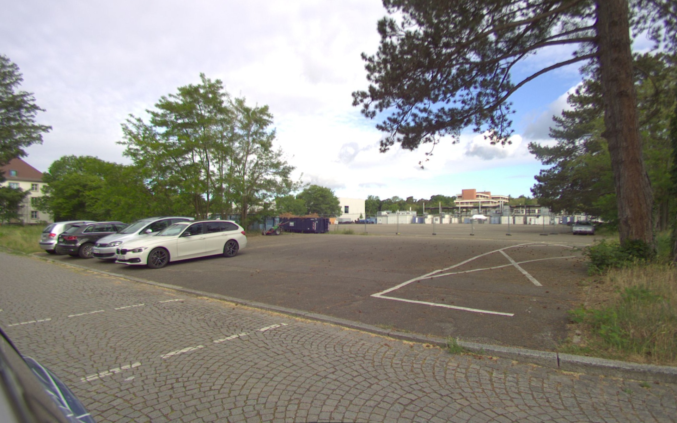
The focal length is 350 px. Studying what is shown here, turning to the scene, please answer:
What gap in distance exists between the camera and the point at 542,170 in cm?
4404

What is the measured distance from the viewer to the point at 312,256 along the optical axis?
44.0 feet

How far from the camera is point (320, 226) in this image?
35430 millimetres

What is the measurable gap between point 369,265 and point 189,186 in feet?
42.6

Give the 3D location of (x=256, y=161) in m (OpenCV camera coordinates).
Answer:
(-5.52, -3.38, 25.35)

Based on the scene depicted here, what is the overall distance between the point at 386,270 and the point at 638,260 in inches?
238

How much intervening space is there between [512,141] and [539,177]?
29.6m

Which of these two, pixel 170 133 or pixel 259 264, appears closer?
pixel 259 264

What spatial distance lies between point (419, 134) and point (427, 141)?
1.88 feet

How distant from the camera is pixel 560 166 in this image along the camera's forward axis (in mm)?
38081

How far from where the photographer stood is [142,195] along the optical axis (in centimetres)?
2023

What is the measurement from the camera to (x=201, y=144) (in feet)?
65.7

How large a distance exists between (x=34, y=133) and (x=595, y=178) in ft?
275

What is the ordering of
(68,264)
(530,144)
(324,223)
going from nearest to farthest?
(68,264), (324,223), (530,144)

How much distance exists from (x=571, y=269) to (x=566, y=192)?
35.6 m

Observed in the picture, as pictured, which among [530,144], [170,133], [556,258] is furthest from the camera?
[530,144]

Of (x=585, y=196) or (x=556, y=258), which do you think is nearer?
(x=556, y=258)

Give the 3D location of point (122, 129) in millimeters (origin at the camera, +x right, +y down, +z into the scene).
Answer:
(-12502, -4665, 20909)

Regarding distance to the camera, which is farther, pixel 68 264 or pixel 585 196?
pixel 585 196

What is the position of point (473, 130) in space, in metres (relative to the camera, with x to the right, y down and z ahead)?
(5.70, -3.14, 14.29)

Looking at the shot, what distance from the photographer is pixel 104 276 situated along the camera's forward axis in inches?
412

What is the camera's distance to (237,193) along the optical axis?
74.5 feet

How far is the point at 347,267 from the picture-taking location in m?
10.5
